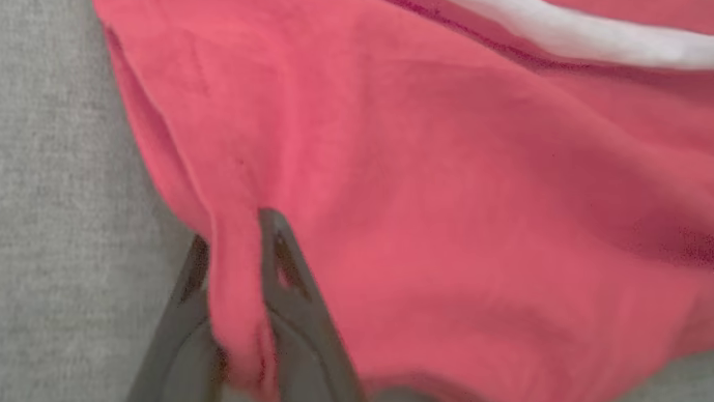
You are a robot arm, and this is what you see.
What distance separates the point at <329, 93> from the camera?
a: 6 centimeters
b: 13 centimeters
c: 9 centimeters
b
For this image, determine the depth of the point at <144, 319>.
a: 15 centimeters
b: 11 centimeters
b
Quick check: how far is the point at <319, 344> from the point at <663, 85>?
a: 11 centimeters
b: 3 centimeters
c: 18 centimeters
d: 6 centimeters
c
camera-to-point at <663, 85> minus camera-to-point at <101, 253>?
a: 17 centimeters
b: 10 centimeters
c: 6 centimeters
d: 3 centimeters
b
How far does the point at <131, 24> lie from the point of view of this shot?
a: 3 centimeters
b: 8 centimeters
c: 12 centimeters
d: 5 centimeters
c
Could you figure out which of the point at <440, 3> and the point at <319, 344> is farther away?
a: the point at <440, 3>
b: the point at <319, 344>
a
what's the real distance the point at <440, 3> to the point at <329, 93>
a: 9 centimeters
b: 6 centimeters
b
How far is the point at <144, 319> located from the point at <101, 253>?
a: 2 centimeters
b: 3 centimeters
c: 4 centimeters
a
